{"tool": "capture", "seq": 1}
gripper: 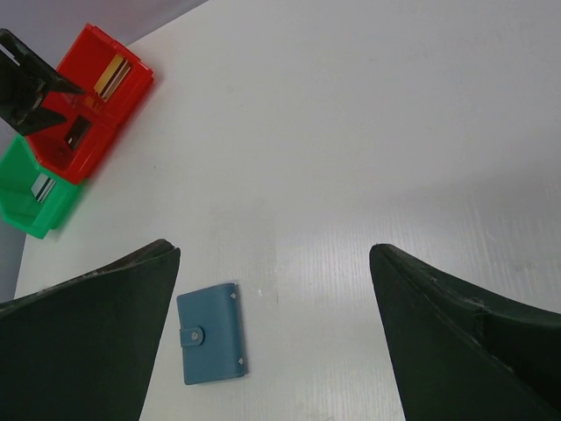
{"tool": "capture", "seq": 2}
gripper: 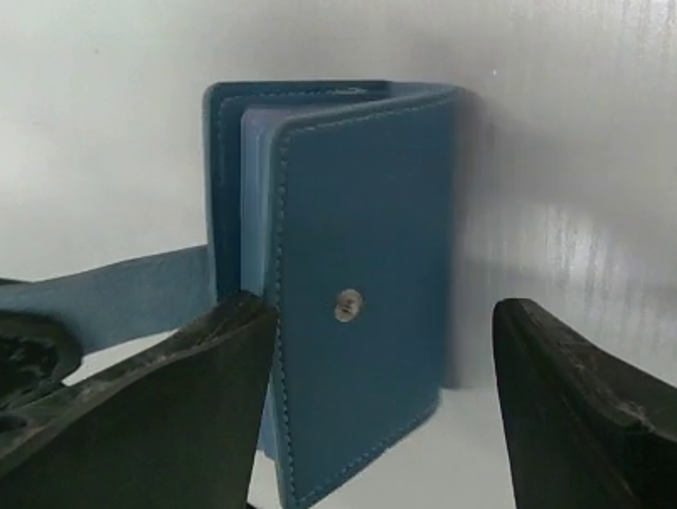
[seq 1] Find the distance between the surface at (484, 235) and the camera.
31 centimeters

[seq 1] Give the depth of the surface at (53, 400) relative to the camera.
7 centimeters

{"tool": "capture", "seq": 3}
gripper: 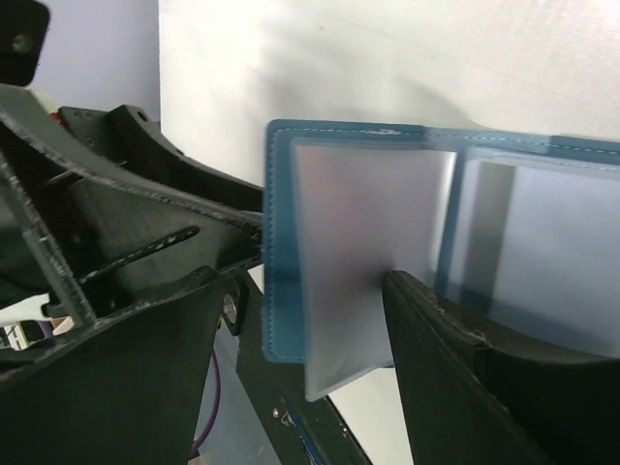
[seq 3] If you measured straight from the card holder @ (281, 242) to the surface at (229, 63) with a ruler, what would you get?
23 centimeters

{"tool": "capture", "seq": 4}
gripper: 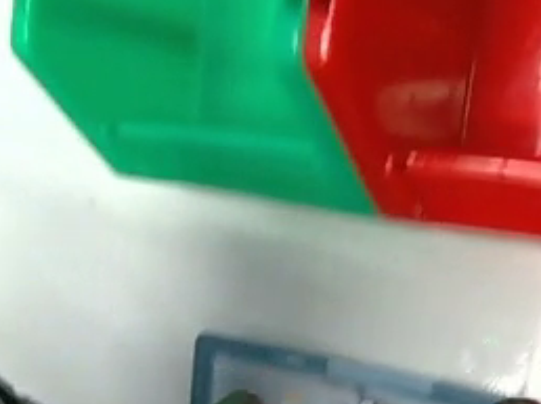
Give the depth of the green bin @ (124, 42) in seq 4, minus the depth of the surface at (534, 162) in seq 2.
13 centimeters

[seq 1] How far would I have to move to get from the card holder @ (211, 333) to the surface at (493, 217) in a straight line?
31 centimeters

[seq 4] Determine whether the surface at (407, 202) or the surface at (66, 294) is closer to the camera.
The surface at (407, 202)

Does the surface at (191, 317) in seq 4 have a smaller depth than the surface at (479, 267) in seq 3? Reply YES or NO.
NO

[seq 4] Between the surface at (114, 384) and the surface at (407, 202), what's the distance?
19 centimeters

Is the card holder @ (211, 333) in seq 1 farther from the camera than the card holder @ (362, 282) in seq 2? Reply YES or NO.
YES

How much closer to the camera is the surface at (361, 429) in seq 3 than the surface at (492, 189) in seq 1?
8 centimeters

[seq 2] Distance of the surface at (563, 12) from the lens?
17 centimeters

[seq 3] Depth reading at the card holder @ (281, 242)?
14 centimeters

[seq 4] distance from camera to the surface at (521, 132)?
26 centimeters

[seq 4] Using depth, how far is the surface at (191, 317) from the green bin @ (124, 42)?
11 centimeters

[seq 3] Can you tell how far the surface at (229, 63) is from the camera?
31 centimeters

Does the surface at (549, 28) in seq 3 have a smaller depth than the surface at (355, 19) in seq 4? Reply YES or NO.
YES

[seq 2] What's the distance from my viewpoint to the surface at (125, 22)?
30 centimeters

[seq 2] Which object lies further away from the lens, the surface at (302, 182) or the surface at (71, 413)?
The surface at (302, 182)

